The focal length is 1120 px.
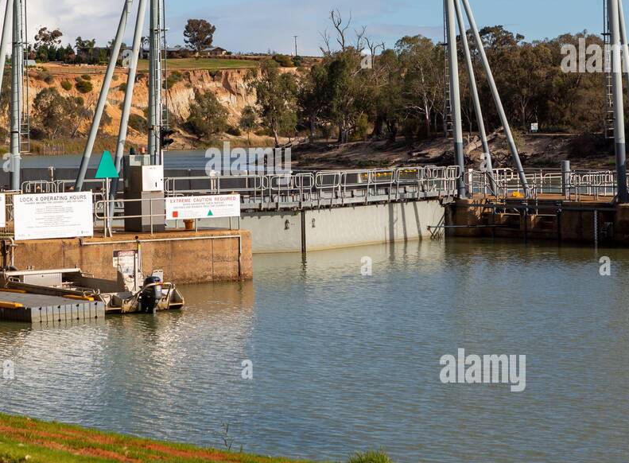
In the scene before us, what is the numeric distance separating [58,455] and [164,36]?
32.3 metres

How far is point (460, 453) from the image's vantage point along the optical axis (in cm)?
1862

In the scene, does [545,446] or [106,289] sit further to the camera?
[106,289]

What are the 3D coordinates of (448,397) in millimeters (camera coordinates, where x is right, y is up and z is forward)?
(2694, -3332, 22878)

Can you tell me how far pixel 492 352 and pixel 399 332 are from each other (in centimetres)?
390

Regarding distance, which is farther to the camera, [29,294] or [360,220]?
[360,220]

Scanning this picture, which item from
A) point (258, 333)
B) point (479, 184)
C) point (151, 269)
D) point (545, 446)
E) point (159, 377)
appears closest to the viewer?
point (545, 446)

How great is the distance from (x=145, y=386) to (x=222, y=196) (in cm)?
1824

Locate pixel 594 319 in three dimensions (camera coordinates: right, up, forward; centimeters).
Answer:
(818, -257, 3350)

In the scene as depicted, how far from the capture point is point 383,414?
69.9ft

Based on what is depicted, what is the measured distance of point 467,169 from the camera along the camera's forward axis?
63.7 m

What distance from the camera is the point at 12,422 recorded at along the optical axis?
17.2 m

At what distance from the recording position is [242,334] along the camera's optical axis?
30588 millimetres

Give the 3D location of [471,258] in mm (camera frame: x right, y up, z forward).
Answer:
(7053, -1188, 50965)

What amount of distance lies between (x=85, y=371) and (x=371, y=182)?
3507 cm

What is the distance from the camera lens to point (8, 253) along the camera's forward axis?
1420 inches

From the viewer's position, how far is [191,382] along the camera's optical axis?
79.3 feet

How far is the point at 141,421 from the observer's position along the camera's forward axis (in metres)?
20.3

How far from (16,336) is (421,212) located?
1294 inches

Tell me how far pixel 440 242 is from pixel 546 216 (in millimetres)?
5489

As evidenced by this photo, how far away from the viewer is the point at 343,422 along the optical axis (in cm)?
2059

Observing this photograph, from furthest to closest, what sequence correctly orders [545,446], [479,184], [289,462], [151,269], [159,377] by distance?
[479,184], [151,269], [159,377], [545,446], [289,462]

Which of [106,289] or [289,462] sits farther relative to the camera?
[106,289]
